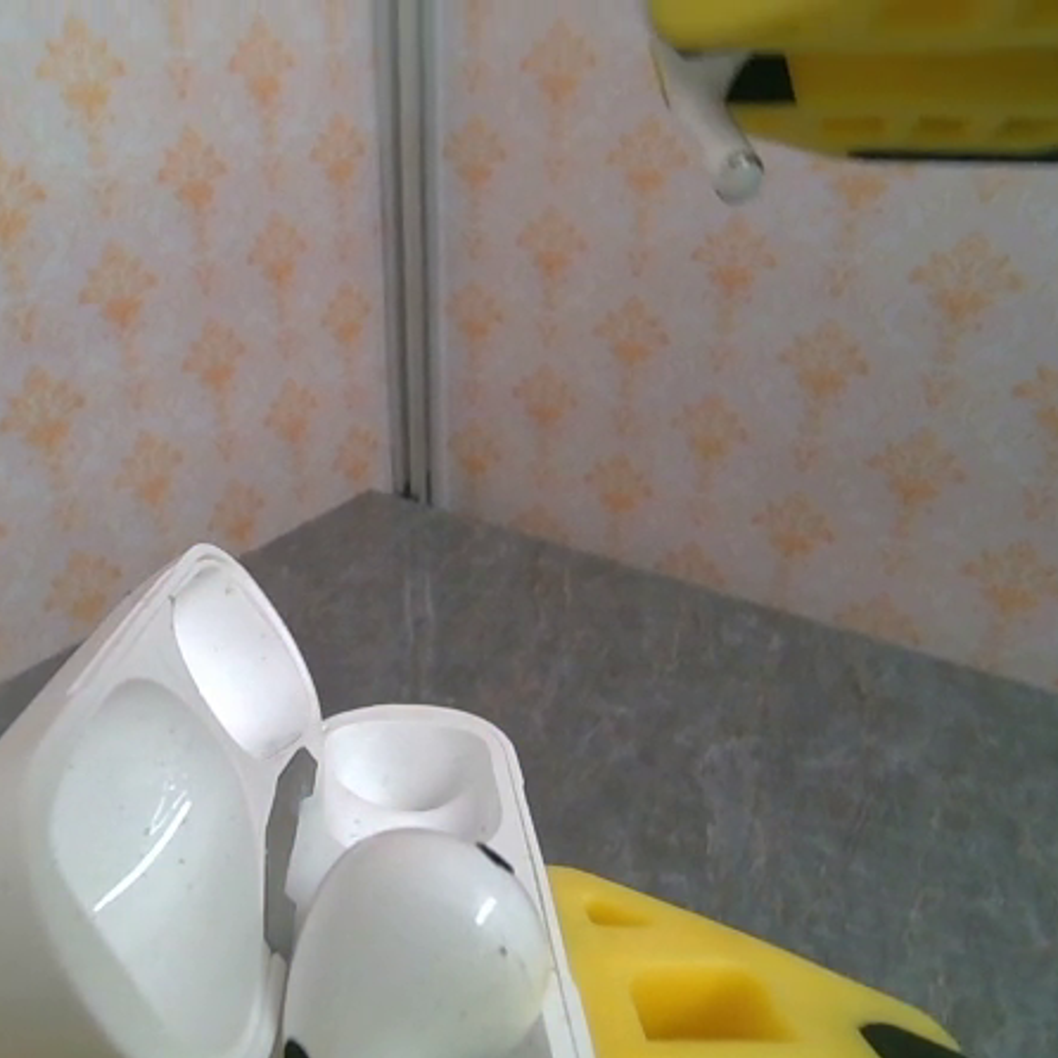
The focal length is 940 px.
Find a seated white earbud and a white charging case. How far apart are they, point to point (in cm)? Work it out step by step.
Seated white earbud: pixel (423, 954), depth ≈ 5.3 cm
White charging case: pixel (103, 973), depth ≈ 5.0 cm
Difference across the image ≈ 1.7 cm
Depth difference = 5.3 - 5.0 = 0.3 cm
Distance = sqrt(difference across the image^2 + depth difference^2) = sqrt(1.7^2 + 0.3^2) = 1.7 cm
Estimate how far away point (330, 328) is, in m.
0.758
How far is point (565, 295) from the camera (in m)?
0.723
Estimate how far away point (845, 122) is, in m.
0.128
